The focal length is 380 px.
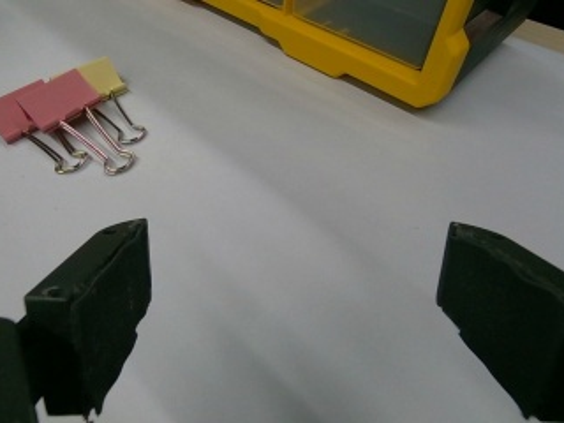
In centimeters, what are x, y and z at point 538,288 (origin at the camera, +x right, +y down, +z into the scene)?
(4.7, 1.4, 7.3)

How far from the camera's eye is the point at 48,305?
0.059 metres

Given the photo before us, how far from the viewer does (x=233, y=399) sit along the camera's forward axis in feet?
0.495

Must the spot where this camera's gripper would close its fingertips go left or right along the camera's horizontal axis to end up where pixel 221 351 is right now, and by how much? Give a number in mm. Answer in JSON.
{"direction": "left", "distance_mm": 27}

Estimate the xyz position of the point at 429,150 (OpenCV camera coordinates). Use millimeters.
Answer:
(91, -38, 244)

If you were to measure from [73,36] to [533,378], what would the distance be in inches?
15.04

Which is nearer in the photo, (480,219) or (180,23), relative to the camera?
(480,219)

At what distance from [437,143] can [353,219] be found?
3.38 inches

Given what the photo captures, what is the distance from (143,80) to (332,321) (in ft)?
0.732

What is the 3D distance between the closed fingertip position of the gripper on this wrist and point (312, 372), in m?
0.076

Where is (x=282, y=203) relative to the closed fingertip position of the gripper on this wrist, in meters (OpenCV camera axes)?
(-0.001, -0.011, 0.100)

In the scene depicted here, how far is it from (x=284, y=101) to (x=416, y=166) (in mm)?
100

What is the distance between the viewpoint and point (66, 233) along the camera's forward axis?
0.195 m

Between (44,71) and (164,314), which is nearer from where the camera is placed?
(164,314)

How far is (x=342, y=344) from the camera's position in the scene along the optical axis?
16.7cm

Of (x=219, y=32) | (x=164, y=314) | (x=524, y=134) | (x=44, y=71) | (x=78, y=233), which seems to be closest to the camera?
(x=164, y=314)

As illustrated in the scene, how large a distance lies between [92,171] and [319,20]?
194mm

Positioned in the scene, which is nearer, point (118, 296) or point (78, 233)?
point (118, 296)

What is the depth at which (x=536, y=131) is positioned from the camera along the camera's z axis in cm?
25.9

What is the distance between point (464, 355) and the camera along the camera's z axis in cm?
16.6

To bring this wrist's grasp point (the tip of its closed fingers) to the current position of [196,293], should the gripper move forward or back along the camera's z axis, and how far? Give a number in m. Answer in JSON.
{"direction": "forward", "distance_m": 0.065}

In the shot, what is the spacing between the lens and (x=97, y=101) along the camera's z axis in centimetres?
23.9

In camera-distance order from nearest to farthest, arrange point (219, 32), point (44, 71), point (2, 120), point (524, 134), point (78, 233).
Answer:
1. point (78, 233)
2. point (2, 120)
3. point (524, 134)
4. point (44, 71)
5. point (219, 32)

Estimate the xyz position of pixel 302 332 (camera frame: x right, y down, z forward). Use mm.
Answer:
(9, 53, 169)

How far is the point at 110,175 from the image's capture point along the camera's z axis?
222mm

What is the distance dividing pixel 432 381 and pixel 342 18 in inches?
9.26

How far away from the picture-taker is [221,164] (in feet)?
0.755
